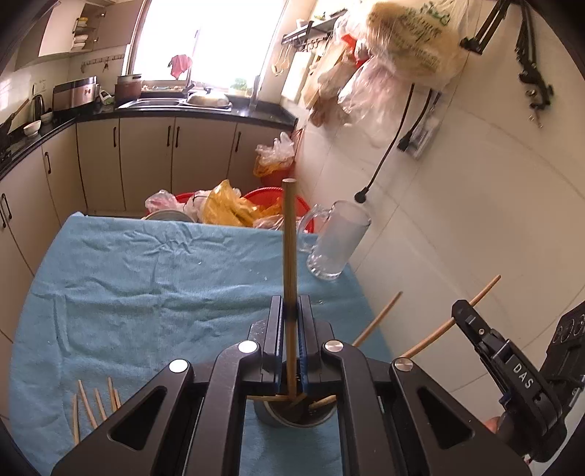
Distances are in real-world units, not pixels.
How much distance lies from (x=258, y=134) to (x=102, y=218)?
3.404 feet

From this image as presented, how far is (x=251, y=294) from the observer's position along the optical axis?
1.250 ft

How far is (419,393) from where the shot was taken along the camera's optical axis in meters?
0.053

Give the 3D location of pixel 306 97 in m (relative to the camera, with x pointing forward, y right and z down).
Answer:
(0.840, 0.071, -0.643)

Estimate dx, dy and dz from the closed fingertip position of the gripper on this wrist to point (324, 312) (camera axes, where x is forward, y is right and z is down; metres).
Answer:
(0.273, 0.064, 0.092)

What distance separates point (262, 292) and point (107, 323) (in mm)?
277

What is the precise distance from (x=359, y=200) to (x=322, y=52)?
93.0cm

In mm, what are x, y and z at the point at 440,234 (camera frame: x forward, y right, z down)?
(406, 320, -20)

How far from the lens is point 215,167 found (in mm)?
1279

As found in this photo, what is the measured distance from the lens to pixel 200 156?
1.200m

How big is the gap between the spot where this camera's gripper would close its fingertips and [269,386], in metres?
0.064

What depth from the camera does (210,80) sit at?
1.316 m

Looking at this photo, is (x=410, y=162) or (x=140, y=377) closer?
(x=140, y=377)

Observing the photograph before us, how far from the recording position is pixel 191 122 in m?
1.045

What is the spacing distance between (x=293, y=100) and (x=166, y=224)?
3.893 ft

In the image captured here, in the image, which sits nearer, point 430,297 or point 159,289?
point 159,289

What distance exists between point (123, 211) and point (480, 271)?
6.029 feet

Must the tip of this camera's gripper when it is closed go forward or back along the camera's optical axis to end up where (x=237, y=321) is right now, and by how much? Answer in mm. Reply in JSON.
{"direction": "forward", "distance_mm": 206}

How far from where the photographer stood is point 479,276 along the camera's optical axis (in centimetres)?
30.9

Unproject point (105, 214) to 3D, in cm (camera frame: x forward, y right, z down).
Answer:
(122.4, -136.3, -21.9)

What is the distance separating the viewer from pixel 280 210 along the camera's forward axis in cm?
89.5

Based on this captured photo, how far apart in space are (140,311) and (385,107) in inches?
27.65

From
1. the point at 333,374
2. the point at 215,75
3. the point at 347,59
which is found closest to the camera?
the point at 333,374

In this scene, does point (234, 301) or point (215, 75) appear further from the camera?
point (215, 75)

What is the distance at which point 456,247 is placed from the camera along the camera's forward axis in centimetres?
36.7

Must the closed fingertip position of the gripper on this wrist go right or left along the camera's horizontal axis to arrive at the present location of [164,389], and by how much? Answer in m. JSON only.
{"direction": "left", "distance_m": 0.042}

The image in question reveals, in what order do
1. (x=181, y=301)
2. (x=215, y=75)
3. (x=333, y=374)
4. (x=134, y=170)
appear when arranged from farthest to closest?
(x=215, y=75)
(x=134, y=170)
(x=181, y=301)
(x=333, y=374)
